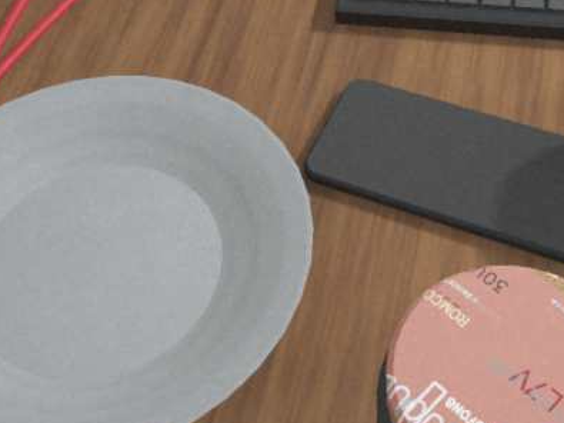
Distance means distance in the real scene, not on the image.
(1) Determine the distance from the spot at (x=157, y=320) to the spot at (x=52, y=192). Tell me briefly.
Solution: Just about 10.2 cm.
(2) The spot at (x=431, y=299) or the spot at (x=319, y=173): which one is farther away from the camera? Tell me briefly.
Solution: The spot at (x=319, y=173) lies farther out.
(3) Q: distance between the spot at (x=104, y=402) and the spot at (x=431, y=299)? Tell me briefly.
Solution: approx 20.1 cm
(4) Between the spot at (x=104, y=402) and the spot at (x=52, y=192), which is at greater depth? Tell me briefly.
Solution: The farther one is the spot at (x=52, y=192).
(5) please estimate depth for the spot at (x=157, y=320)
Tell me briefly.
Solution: I'd say 45.1 cm.
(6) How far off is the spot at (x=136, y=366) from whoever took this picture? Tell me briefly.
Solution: Looks like 43.8 cm.
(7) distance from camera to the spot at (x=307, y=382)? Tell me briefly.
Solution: Maybe 43.0 cm.
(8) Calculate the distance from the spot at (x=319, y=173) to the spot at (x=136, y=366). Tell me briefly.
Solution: About 13.5 cm.
